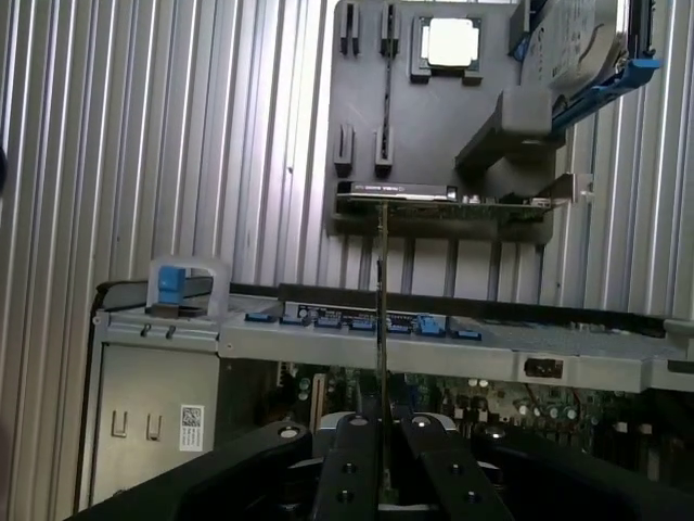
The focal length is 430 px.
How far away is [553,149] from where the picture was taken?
1.162 feet

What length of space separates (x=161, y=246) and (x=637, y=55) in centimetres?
38.5

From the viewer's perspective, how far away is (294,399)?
37.5 centimetres

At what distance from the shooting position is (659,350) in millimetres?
262

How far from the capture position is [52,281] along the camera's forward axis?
399 millimetres

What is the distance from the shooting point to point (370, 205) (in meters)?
0.334

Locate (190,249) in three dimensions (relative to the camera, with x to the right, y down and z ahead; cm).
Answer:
(-14.5, -1.5, 39.6)

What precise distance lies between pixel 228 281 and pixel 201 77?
240mm

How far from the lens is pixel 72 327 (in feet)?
1.302

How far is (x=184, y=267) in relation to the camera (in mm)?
262

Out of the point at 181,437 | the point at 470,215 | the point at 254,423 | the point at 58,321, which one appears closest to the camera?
the point at 181,437

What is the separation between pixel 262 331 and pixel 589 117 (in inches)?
14.06

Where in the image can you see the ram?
(383, 304)

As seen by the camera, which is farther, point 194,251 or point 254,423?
point 194,251

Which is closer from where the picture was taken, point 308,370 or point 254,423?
point 254,423

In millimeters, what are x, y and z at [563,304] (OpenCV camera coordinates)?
(197, 35, 385)

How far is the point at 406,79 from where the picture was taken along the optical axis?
1.270 feet

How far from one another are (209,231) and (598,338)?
0.331 m
